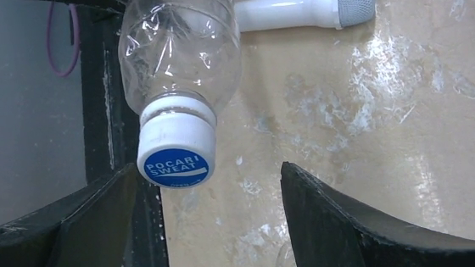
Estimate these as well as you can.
Which side of the white microphone is its near side to the gripper, left or right, as the camera sees it?
left
Which of the round white cap at <178, 141> or the white microphone would come nearer the other if slid rightward in the camera's view?
the round white cap
Which of the round white cap at <178, 141> or the white microphone has the larger y coordinate if y increases upward in the image?
the white microphone
Suppose a lens blur is added that grows stronger with distance from the camera. Which of the white microphone or the round white cap at <178, 141> would be more blurred?
the white microphone
